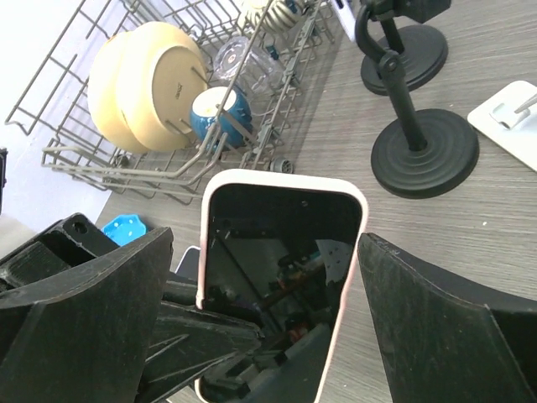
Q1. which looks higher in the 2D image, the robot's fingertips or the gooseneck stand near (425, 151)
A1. the gooseneck stand near (425, 151)

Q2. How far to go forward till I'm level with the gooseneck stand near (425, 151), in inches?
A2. 7.3 in

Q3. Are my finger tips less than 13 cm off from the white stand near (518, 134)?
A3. no

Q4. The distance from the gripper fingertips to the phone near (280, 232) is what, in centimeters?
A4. 0.9 cm

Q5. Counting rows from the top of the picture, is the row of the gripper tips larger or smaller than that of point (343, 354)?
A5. smaller

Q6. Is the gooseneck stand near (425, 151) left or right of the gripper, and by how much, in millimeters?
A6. right: 170 mm

